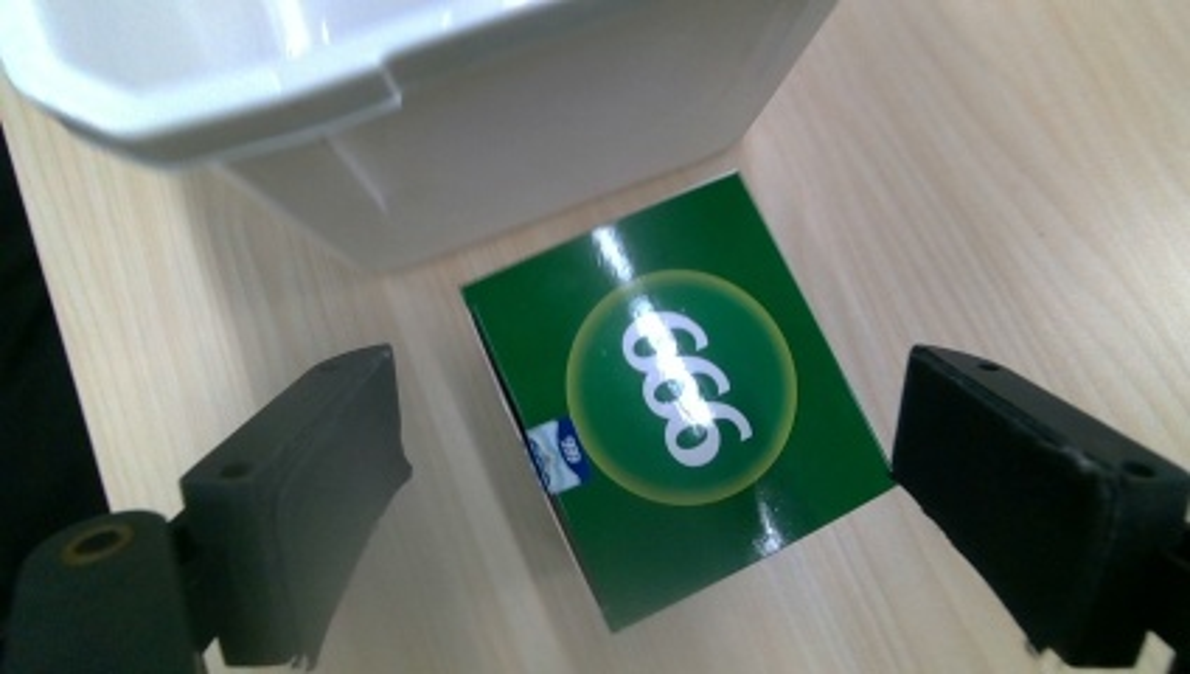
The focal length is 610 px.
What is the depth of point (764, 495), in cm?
13.6
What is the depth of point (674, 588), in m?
0.13
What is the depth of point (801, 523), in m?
0.14
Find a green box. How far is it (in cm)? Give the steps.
Location: (705, 450)
Edge pixels: (595, 230), (755, 561)
Apparent span = sqrt((755 - 595)**2 + (561 - 230)**2) = 368 px
Physical span ~ 8.3 cm
Depth = focal length * physical span / apparent span = 610 * 8.3 / 368 = 13.8 cm
